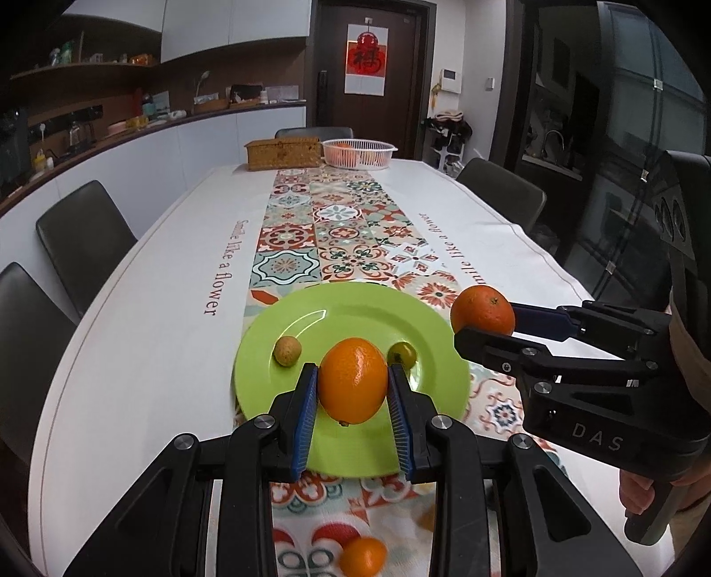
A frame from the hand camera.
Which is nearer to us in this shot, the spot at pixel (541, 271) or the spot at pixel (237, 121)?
spot at pixel (541, 271)
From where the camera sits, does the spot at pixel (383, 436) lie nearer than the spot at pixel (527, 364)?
no
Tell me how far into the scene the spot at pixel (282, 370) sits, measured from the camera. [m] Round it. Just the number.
0.24
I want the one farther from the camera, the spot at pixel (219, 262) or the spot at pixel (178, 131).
spot at pixel (178, 131)
